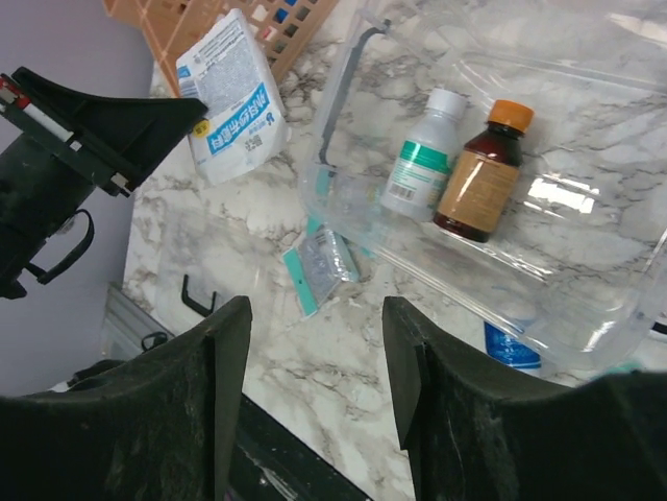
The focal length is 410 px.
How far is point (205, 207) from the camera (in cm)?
56.8
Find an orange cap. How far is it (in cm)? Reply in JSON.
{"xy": [511, 114], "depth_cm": 28.1}
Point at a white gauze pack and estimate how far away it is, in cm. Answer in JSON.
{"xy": [244, 130], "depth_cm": 31.6}
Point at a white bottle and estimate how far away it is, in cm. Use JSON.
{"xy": [431, 146], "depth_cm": 31.0}
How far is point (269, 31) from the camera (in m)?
0.43
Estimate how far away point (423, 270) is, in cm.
24.2
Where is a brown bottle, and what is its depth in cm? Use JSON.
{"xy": [485, 176], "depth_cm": 28.5}
